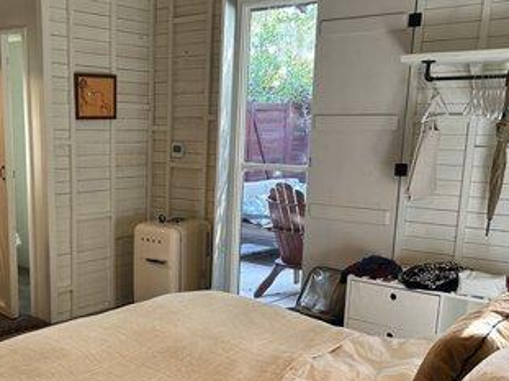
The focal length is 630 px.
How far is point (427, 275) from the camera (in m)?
3.61
